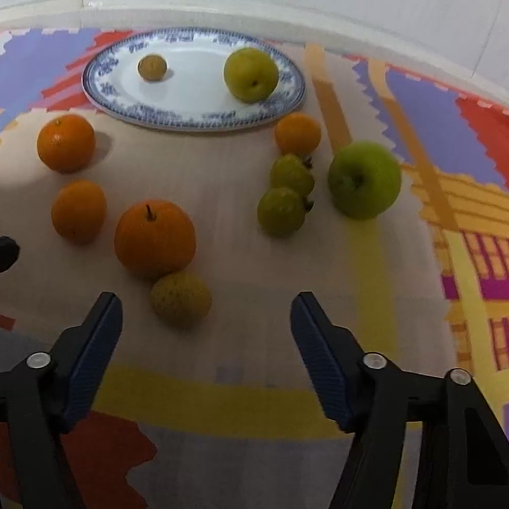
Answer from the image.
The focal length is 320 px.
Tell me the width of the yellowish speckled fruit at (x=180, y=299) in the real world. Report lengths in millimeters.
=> 26 mm
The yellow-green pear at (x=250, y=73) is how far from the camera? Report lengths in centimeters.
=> 24.7 cm
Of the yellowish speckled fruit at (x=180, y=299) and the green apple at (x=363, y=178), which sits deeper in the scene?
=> the green apple
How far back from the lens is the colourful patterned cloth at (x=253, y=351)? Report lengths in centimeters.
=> 14.2 cm
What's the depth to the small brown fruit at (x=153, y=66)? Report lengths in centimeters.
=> 27.5 cm
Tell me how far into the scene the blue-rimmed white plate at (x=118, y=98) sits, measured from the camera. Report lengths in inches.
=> 10.0 in
